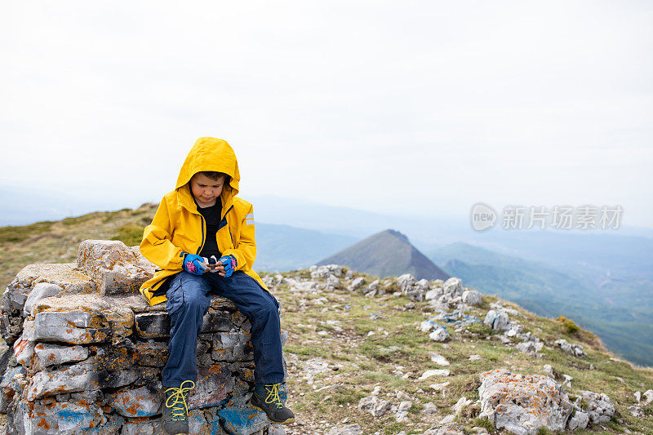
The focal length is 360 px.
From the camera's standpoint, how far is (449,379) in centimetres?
771

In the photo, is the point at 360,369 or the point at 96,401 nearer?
the point at 96,401

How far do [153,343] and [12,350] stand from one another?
354 centimetres

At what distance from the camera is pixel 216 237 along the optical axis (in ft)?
17.8

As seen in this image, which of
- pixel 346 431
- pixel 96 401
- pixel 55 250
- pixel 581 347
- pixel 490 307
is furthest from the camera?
pixel 55 250

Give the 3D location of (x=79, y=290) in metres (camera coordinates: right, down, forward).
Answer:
(-3.76, 1.12, 5.42)

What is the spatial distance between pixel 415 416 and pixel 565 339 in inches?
346

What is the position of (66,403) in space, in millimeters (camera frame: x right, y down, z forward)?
(-3061, 2192, 4195)

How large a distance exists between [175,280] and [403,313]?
10731 millimetres

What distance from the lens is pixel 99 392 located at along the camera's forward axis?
14.6 feet

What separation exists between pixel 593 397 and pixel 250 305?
6.90 metres

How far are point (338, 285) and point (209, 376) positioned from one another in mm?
13461

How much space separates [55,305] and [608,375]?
1265 cm

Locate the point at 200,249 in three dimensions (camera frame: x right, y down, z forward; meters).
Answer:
(-1.87, 0.47, 5.28)

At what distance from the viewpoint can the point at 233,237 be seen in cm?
567

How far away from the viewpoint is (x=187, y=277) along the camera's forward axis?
4996 mm

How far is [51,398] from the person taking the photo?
13.6 ft

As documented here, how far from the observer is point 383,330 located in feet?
38.9

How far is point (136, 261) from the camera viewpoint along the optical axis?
624 cm

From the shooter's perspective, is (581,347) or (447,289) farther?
(447,289)

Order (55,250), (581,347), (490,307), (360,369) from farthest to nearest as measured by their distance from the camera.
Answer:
(55,250), (490,307), (581,347), (360,369)

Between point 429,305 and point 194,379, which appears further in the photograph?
point 429,305

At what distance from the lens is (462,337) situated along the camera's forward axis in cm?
1130
